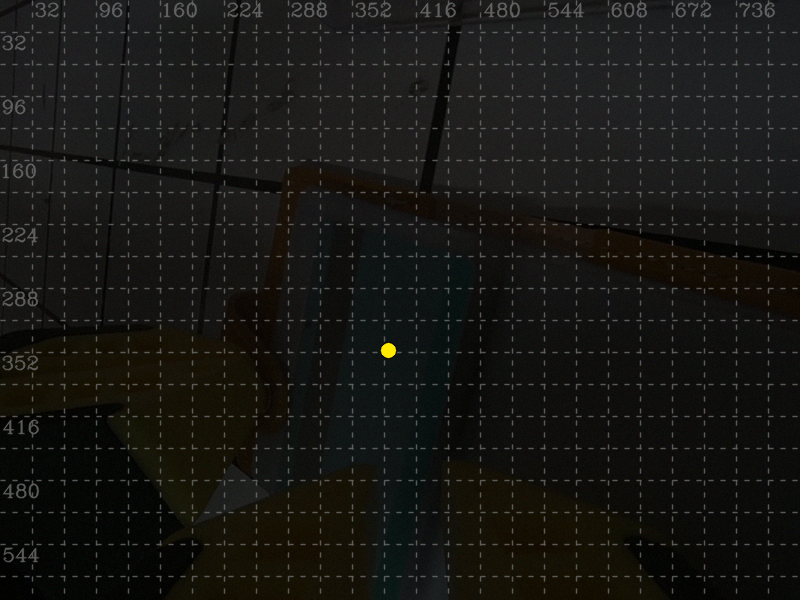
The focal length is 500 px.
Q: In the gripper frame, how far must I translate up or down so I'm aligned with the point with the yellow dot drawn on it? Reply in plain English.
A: According to the wrist camera, the point with the yellow dot drawn on it sits relative to the claw's center line at 1.2 centimetres up.
